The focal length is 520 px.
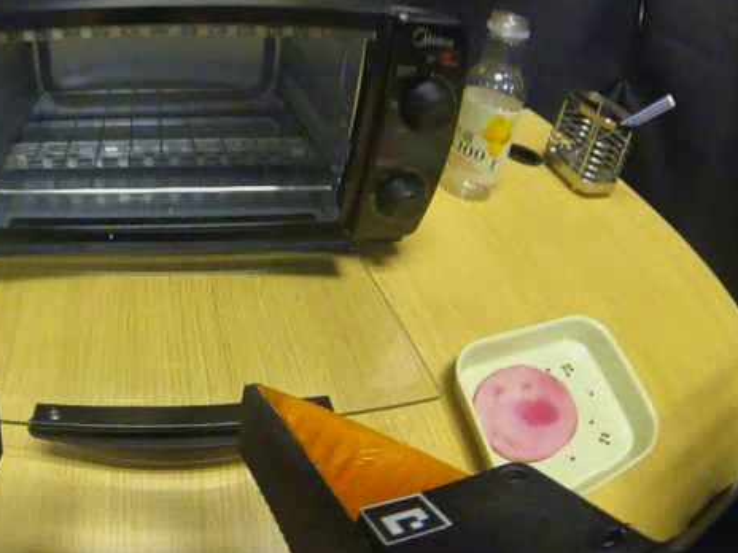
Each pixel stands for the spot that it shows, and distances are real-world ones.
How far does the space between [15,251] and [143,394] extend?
0.470ft

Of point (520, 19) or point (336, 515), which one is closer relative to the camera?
point (336, 515)

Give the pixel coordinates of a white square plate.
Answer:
[614, 401]

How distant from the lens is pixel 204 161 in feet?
1.099

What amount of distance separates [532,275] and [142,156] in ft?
1.048

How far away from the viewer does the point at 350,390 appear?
281 mm

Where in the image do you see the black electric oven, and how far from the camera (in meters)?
(196, 116), 0.384 meters

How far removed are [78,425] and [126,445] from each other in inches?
0.92

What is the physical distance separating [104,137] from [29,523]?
1.016ft

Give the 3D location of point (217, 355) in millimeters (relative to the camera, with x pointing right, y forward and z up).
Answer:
(-82, 274, -51)

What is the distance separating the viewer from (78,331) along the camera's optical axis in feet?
0.836

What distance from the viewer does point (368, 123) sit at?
29.0 centimetres

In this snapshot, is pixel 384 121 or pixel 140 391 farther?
pixel 384 121

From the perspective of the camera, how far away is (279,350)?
0.289 metres

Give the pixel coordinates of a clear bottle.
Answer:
(489, 108)

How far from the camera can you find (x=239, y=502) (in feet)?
0.702

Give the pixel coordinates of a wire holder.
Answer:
(587,139)

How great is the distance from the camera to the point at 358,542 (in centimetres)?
8.5

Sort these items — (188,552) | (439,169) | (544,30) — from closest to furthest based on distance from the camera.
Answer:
(188,552)
(439,169)
(544,30)

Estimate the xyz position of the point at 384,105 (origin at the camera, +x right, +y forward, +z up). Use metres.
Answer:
(0.014, 0.278, 0.107)

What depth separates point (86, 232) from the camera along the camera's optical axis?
0.280 meters
